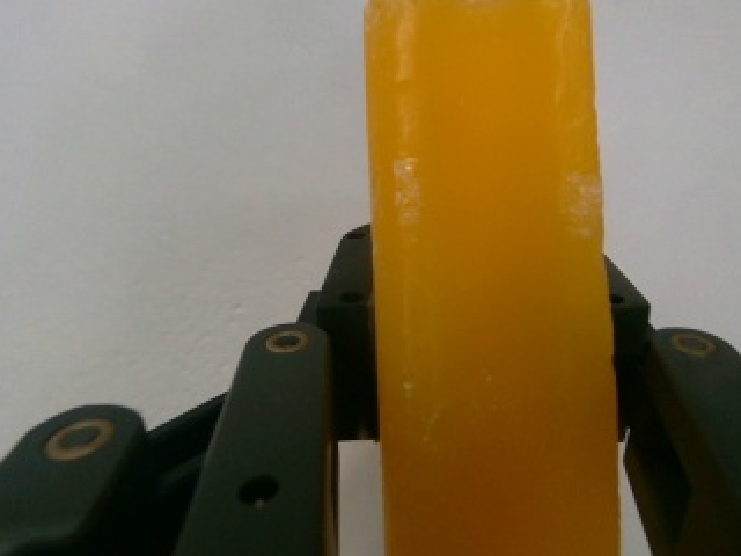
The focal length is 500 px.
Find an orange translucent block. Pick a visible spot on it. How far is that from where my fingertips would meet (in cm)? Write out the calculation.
Where the fingertips would meet: at (450, 256), depth ~ 10.8 cm
Orange translucent block: at (494, 325), depth ~ 7.4 cm
Forward = object depth - fingertip depth = 7.4 - 10.8 = -3.4 cm
Right of the fingertips ~ 0.5 cm
Down from the fingertips ~ 1.2 cm
Distance = sqrt(forward**2 + right**2 + down**2) = sqrt((-3.4)**2 + 0.5**2 + 1.2**2) = 3.6 cm
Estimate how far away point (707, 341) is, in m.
0.077
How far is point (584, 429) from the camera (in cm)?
7.4
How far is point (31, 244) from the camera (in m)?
0.154
